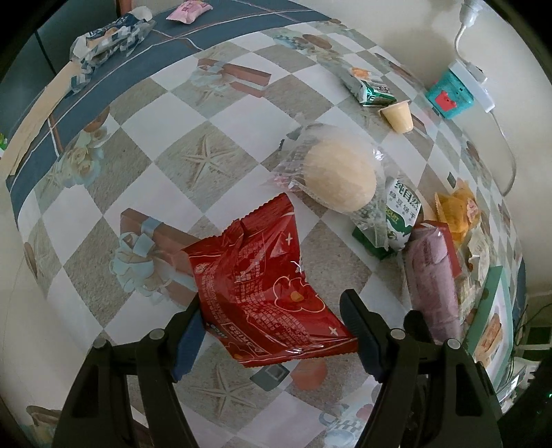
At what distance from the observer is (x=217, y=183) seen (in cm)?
15.3

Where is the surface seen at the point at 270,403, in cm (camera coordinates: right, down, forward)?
(-0.4, 12.8, 12.6)

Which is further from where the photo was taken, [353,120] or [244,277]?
[353,120]

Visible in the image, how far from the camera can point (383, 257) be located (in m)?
0.17

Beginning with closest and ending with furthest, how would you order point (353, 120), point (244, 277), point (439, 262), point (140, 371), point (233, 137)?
1. point (140, 371)
2. point (244, 277)
3. point (439, 262)
4. point (233, 137)
5. point (353, 120)

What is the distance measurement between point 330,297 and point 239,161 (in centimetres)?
12.8

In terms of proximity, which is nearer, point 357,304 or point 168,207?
point 357,304

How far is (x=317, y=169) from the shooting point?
13.3 cm

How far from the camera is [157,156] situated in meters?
0.15

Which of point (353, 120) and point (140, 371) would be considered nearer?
point (140, 371)

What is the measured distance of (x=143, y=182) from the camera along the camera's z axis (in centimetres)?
14.1

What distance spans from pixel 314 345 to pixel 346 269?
0.294 feet

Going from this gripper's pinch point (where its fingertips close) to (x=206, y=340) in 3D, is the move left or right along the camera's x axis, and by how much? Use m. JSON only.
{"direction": "left", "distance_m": 0.047}

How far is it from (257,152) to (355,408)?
248 mm

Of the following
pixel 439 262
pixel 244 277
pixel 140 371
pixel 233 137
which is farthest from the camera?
pixel 233 137

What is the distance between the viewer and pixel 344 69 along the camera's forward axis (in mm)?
190

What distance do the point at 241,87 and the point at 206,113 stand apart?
52 millimetres

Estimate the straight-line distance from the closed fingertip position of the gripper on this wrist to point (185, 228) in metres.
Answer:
0.08

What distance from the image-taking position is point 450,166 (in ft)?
0.76

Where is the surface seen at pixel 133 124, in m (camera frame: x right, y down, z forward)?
(-0.133, -0.106, 0.146)

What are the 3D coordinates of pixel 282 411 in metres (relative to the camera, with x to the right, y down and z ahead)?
(0.006, 0.138, 0.126)

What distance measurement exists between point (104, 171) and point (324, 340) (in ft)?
0.68

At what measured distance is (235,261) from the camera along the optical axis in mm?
89

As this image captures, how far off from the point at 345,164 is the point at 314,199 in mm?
35

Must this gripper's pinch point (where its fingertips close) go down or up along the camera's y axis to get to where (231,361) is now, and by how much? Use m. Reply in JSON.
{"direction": "down", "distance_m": 0.053}

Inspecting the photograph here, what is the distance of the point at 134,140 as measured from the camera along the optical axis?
0.472 ft

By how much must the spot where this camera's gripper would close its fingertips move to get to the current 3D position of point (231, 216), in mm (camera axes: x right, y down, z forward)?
(-31, -49, 20)
